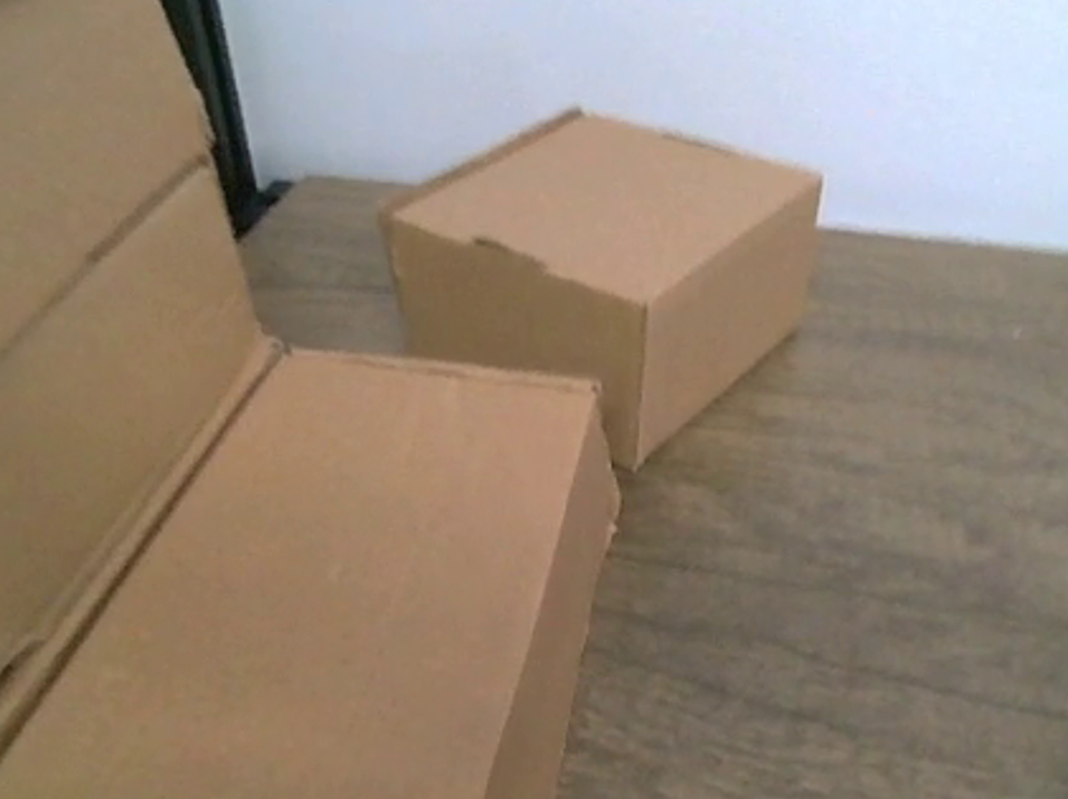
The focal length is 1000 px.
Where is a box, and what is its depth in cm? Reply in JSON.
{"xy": [635, 257], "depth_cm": 30.1}
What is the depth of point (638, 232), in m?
0.314
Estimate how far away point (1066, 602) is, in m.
0.281
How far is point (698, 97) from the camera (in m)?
0.449
